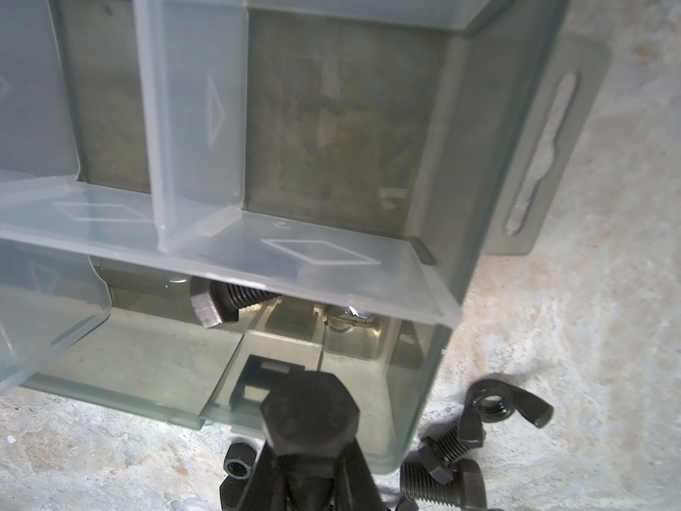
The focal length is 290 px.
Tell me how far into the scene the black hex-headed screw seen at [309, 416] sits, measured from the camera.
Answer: 7.4 centimeters
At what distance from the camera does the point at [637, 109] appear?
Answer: 10.6 centimeters
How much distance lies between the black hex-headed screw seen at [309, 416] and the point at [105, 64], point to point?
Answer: 14.2 centimeters
